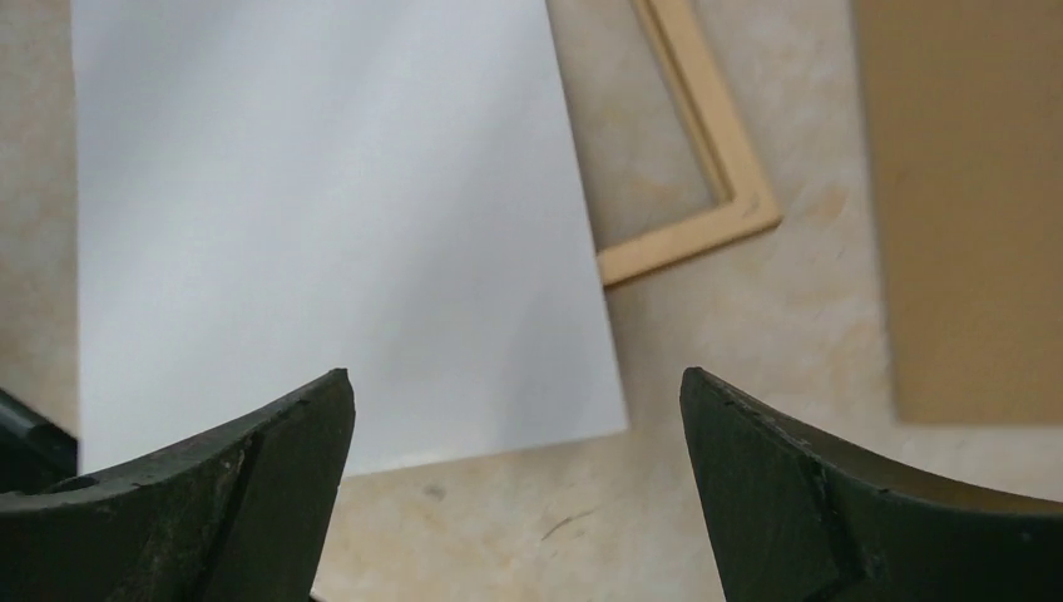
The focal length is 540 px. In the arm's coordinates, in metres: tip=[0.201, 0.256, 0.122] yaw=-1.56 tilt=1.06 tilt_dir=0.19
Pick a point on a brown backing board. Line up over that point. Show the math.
Brown backing board: pixel (962, 57)
Going straight down, the gripper lands at: (592, 385)
Offset right in the image ~ 0.162 m
Offset up in the image ~ 0.137 m
Image right, in the arm's axes = (cos(yaw), sin(yaw)) = (cos(-1.56), sin(-1.56)) = (0.011, -1.000)
Image up, in the arm's axes = (-sin(yaw), cos(yaw)) = (1.000, 0.011)
Move = offset right * image right + offset up * image up = 0.162 * (0.011, -1.000) + 0.137 * (1.000, 0.011) = (0.139, -0.160) m
Target = tip + move = (0.201, 0.256) + (0.139, -0.160) = (0.340, 0.096) m
Distance to move = sqrt(0.139**2 + (-0.160)**2) = 0.212 m
Already lined up (within 0.02 m)? 0.212 >= 0.02, so no
